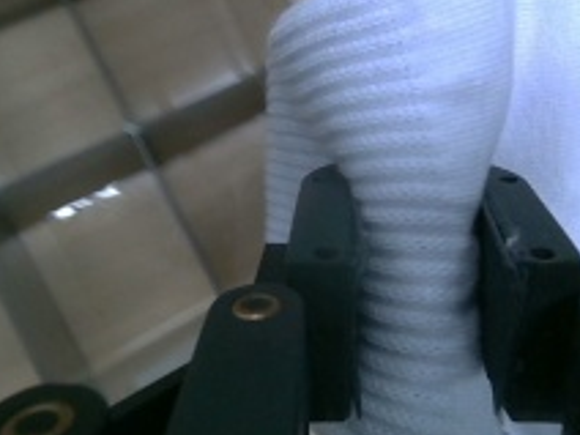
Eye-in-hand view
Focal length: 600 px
Can you see whether the surface at [554, 264] or the surface at [124, 340] is farther from the camera?
surface at [124, 340]
How distant is the surface at [220, 269] from the surface at [507, 296] (cm)?
18.3
Could you estimate how far the surface at [395, 56] is from the camera (cm)?
8.7
From where this photo was taken, how far away is the surface at [220, 269] (cm)?
25.1
If I drew a straight line from the surface at [124, 340] to the surface at [554, 264], how long would it be (cm)?
20.2
How far does the surface at [474, 422] lie from the point of view of this shot (cm)?
9.2
